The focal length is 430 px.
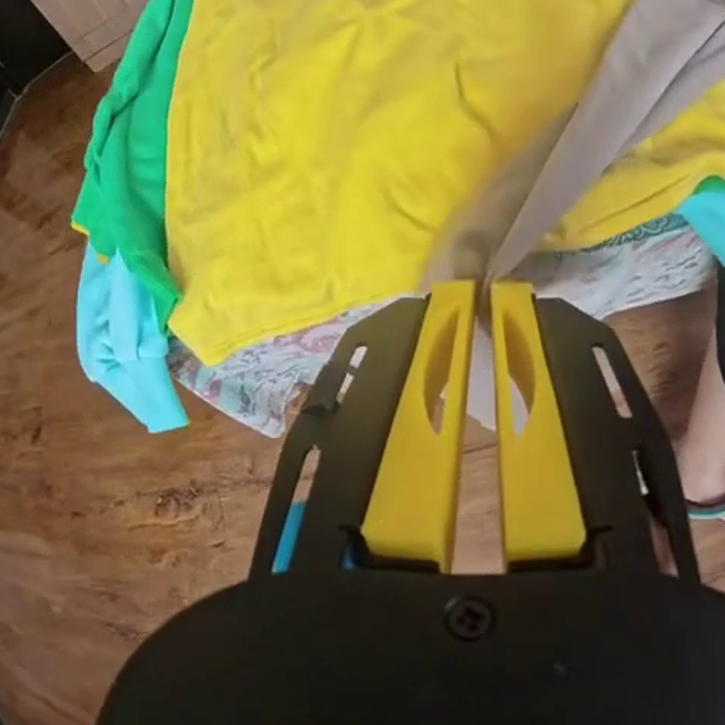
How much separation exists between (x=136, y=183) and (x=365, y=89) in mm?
216

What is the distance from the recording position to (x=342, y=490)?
77mm

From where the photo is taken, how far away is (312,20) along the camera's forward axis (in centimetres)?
30.8

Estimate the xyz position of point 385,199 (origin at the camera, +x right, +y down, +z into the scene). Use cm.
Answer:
(1.3, -11.3, 28.9)

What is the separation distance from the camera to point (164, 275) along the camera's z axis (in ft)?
1.08

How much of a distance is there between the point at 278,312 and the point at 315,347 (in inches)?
3.63

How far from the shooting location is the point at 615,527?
0.06 meters

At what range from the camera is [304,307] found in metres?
0.33

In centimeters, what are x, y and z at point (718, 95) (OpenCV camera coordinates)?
(24.6, -18.7, 19.3)

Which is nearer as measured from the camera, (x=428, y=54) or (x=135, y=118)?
(x=428, y=54)

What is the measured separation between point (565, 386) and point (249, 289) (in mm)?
282

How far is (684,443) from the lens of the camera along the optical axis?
511 millimetres

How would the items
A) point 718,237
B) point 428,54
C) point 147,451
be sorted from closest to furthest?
point 718,237
point 428,54
point 147,451

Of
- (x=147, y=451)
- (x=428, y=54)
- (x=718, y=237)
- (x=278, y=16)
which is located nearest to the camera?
(x=718, y=237)

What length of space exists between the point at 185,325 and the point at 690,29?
468 millimetres

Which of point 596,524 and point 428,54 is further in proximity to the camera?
point 428,54

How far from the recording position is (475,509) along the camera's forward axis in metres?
0.81

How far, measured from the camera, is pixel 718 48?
0.18m

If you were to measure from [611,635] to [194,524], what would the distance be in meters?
1.13

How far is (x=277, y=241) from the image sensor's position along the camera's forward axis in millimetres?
318

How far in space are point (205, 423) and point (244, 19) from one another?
0.88 m

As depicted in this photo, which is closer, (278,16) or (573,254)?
(573,254)

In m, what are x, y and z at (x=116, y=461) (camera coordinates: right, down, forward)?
(-0.693, 0.291, 1.137)
